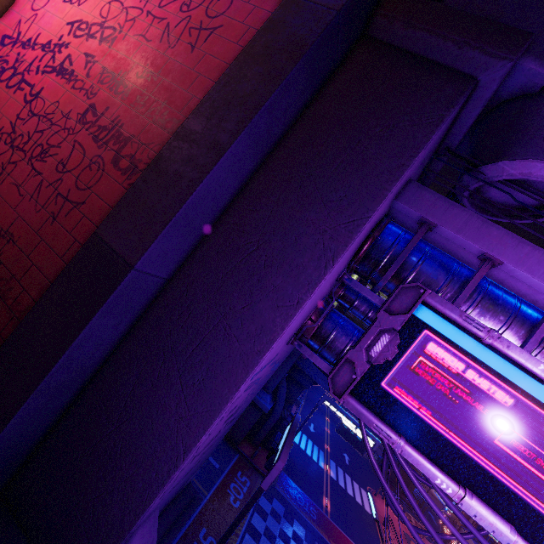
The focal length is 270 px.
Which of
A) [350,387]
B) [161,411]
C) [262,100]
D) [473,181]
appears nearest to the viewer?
[262,100]

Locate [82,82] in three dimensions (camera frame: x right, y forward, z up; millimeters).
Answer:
(-4680, 6730, 4680)

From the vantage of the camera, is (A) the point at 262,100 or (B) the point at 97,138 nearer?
(A) the point at 262,100

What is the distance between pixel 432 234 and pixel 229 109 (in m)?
5.63

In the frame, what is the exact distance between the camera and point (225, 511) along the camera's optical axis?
51.2ft

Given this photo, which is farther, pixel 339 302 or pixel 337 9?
pixel 339 302

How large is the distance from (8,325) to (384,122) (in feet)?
29.5

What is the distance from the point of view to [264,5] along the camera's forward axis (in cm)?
605

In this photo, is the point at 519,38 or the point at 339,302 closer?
the point at 519,38

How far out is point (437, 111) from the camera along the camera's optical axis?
18.6 feet

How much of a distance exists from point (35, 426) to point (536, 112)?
40.9ft

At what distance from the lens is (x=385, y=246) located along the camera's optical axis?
22.1 feet

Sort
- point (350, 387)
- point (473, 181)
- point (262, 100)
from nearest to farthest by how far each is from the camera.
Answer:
1. point (262, 100)
2. point (350, 387)
3. point (473, 181)

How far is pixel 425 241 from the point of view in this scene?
6.91 meters

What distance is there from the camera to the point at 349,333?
7254 mm

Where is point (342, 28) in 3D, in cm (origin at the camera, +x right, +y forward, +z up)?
(144, 560, 502)

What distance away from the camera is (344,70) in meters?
6.30

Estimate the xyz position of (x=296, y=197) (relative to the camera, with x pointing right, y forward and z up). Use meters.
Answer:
(0.53, 5.90, 1.61)

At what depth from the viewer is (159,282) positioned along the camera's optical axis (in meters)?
5.87

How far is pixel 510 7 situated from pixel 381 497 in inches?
1639

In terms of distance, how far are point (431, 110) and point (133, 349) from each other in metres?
8.15

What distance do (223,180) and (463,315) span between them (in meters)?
5.50

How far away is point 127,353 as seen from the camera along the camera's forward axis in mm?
5949
